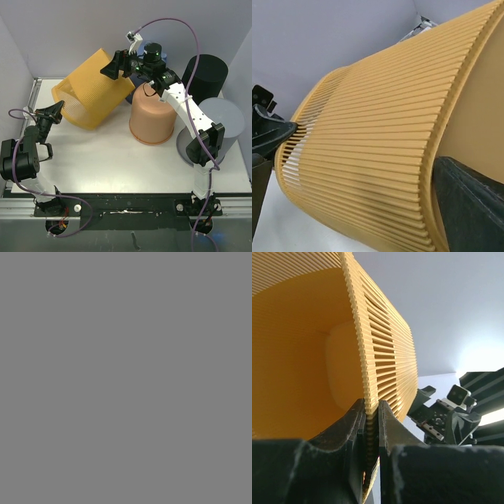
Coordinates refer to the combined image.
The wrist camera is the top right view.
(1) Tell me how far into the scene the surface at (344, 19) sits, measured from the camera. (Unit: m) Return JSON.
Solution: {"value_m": 0.673}
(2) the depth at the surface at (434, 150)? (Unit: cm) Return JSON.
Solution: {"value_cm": 14.7}
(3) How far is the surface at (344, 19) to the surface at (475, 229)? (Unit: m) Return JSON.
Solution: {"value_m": 0.651}
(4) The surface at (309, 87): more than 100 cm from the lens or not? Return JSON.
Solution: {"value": false}
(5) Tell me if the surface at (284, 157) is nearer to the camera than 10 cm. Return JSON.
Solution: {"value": false}
